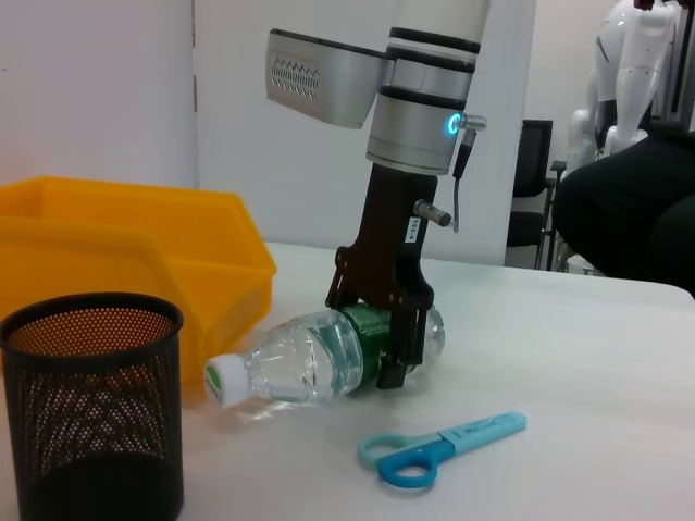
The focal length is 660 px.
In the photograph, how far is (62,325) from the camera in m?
0.343

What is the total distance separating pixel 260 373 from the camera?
42.4 cm

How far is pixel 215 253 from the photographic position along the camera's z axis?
0.545 meters

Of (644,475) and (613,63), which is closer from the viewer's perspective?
(644,475)

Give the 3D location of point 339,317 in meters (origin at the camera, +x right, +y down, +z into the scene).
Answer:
(-0.005, 0.039, 0.456)

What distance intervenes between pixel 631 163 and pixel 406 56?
870 millimetres

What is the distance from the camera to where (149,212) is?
0.547 meters

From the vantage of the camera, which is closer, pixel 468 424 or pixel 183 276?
pixel 468 424

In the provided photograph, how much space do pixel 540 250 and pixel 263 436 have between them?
2.127 meters

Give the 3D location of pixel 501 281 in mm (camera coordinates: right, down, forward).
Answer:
(173, 23, 745)

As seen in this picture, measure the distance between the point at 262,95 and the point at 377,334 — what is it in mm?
451

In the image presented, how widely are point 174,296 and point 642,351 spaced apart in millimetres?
398

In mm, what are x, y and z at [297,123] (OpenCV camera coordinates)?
(-61, -168, 812)

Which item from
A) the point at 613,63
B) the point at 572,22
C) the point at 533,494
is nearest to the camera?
the point at 533,494

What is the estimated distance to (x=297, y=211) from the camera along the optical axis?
33.27 inches

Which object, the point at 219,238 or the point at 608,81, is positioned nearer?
the point at 219,238

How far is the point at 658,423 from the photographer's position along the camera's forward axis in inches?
18.02

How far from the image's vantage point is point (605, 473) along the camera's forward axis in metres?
0.397

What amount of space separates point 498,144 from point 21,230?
52.7 cm

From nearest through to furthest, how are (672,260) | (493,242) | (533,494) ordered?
(533,494) → (493,242) → (672,260)

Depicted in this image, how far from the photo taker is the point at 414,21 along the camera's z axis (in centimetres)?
38.3

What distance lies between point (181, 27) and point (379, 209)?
47.0 cm

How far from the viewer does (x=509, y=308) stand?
66.1cm
